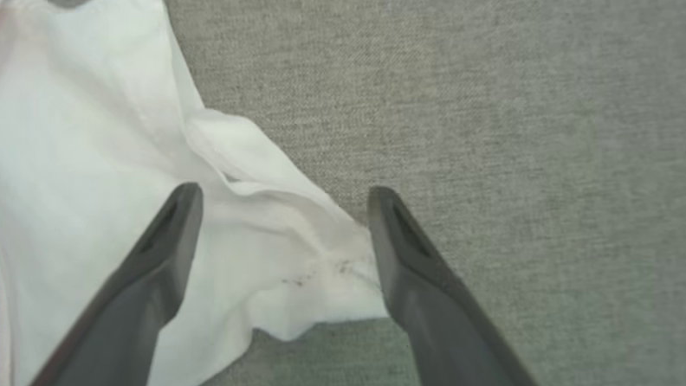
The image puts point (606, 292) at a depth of 13 cm.
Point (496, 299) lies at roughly 13 cm from the camera.
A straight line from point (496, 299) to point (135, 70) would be 12 cm long.
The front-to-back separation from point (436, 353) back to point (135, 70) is 3 cm.
